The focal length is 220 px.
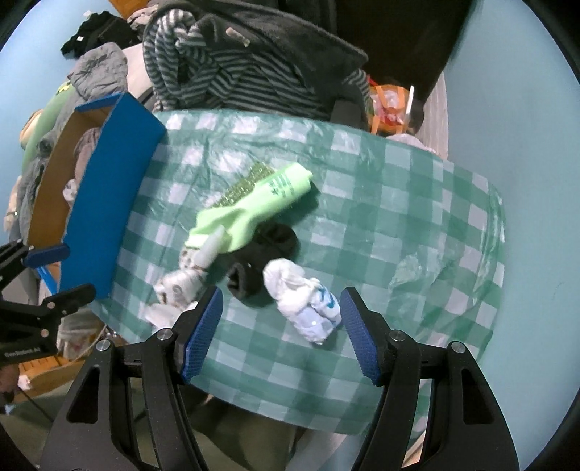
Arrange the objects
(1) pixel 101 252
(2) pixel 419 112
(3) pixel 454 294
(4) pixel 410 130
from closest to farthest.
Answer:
(3) pixel 454 294 < (1) pixel 101 252 < (2) pixel 419 112 < (4) pixel 410 130

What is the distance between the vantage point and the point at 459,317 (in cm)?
19.8

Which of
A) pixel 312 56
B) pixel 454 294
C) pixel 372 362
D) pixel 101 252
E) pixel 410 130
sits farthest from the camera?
pixel 410 130

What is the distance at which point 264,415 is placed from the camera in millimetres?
218

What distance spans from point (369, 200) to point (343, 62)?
0.845ft

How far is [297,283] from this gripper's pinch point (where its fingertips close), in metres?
0.071

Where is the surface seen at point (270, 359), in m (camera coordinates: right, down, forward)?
(-0.012, 0.146, 0.232)

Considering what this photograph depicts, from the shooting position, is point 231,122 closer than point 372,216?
No

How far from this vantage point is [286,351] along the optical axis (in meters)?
0.231

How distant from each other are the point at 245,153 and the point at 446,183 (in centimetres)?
26.9

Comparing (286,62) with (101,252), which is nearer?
(101,252)

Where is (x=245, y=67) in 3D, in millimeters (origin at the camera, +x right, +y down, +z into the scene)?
(-77, -372, 391)

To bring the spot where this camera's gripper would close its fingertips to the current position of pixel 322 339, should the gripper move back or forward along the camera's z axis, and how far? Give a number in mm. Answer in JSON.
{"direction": "forward", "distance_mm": 59}

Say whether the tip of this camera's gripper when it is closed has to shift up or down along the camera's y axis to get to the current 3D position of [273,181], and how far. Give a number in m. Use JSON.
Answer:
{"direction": "up", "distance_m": 0.092}

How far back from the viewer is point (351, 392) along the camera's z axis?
0.208 m

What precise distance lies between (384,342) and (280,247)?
0.550 ft

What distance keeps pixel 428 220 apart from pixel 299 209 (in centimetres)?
15.8

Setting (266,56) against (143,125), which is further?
(266,56)

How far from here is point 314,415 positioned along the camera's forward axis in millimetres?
209

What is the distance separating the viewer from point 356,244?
0.238 m

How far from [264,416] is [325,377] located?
0.341ft

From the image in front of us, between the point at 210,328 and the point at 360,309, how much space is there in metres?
0.070

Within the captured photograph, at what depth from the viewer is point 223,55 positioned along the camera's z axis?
1.238 feet

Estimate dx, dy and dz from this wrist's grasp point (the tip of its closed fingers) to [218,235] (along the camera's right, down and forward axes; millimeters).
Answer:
(-66, -36, 99)

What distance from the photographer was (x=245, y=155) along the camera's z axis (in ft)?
0.907

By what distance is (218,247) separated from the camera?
0.755 feet

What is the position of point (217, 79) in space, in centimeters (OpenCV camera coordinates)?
(-15.3, -37.5, 42.9)
